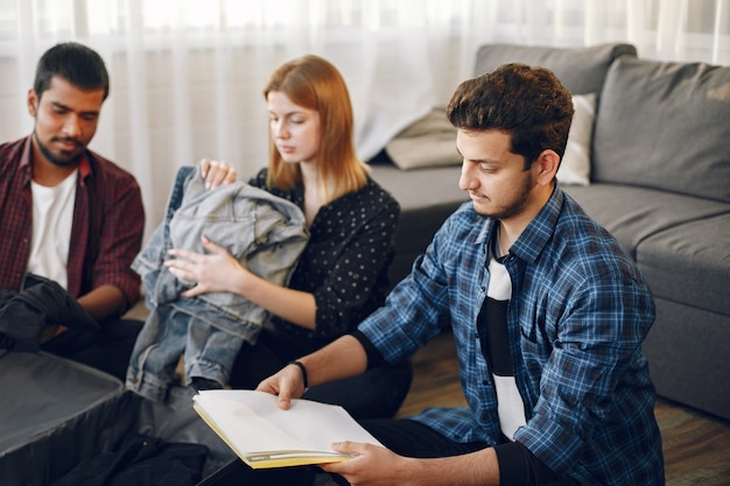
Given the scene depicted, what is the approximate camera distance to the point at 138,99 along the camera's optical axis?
3186 mm

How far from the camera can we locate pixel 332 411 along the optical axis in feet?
5.56

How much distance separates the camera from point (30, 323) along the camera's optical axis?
2025mm

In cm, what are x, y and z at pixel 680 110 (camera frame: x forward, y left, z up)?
(310, -104, 44)

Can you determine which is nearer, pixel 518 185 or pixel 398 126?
pixel 518 185

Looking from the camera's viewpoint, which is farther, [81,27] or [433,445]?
[81,27]

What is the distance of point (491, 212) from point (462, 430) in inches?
18.1

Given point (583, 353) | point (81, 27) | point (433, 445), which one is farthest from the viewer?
point (81, 27)

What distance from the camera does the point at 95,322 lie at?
2229 millimetres

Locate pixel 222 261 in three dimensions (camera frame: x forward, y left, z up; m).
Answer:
(2.09, 0.32, -0.04)

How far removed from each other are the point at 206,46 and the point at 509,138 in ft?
6.74

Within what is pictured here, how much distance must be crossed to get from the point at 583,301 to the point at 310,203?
0.91 metres

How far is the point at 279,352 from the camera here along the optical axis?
2268 mm

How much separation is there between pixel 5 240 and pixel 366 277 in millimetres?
895

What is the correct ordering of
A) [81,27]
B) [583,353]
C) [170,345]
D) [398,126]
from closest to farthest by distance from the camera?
[583,353]
[170,345]
[81,27]
[398,126]

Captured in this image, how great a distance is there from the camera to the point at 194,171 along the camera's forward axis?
223 cm

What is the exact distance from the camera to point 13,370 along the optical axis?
6.39 feet

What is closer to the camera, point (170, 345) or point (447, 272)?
point (447, 272)

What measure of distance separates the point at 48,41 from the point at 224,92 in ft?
2.18

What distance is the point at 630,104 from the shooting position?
324 cm

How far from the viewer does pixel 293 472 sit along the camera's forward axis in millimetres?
1716

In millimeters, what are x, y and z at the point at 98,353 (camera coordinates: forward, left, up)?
(2305, 654, -272)

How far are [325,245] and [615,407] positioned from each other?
0.85m
